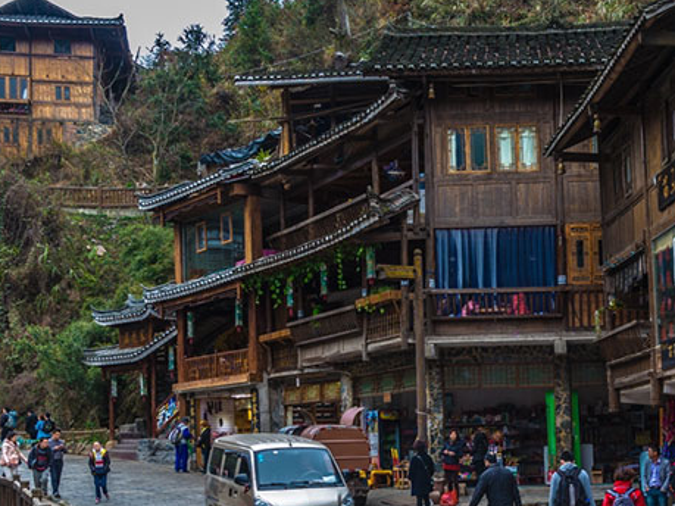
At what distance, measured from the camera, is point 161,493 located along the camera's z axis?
3268 cm

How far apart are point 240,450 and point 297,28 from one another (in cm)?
4146

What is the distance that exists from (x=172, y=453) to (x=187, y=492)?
10842 millimetres

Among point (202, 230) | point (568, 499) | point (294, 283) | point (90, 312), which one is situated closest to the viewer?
point (568, 499)

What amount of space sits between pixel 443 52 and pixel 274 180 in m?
9.93

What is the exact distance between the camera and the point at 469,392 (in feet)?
104

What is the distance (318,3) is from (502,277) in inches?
1202

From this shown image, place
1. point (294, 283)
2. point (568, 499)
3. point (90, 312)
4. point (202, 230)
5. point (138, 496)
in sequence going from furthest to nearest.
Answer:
point (90, 312)
point (202, 230)
point (294, 283)
point (138, 496)
point (568, 499)

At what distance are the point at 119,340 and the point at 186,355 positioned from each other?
7784mm

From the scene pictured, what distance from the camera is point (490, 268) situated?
30.9 meters

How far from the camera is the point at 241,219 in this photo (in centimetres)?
4405

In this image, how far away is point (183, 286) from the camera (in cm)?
4265

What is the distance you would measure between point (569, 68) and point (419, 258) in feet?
18.5

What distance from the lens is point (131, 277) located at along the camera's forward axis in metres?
59.3

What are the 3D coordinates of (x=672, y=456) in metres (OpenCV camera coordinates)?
(6.14, 3.73, 24.05)

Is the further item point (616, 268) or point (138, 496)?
point (138, 496)

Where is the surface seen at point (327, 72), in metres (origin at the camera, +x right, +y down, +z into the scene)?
(-0.30, -5.16, 37.08)

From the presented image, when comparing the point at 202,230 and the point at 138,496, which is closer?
the point at 138,496

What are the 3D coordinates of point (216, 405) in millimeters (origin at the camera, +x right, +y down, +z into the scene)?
(-4131, 5207, 44548)

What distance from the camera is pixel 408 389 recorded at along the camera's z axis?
105 ft

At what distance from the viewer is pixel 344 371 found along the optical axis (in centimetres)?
3529

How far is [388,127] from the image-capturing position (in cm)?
3392

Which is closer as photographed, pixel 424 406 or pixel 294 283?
pixel 424 406
